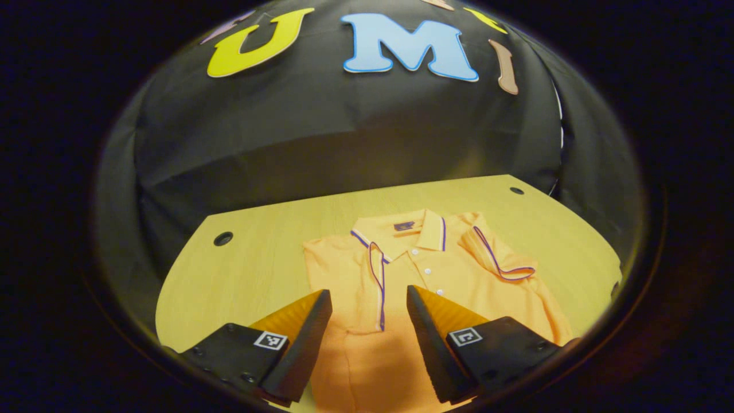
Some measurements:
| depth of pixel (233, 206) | 19 in |
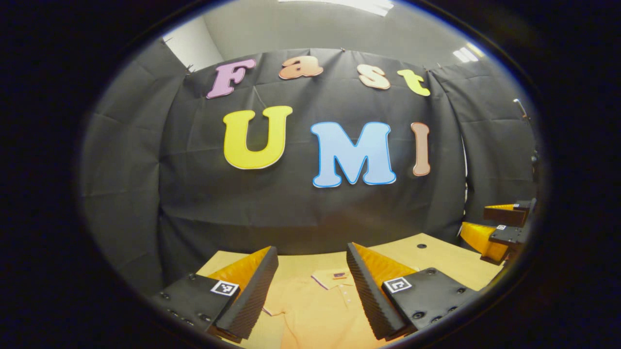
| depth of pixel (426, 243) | 23 in |
